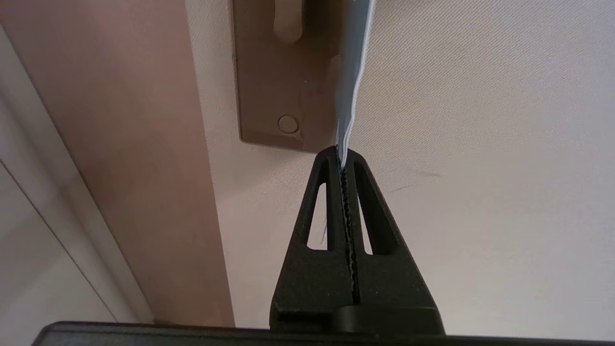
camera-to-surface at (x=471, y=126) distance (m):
0.184
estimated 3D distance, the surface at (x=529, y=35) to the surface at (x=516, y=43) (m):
0.006
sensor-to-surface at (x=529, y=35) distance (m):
0.148
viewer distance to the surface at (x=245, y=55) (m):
0.181
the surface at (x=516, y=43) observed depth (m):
0.152
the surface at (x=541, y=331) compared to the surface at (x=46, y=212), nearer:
surface at (x=541, y=331)
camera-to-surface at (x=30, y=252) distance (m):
0.447
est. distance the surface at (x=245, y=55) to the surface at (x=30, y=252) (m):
0.485
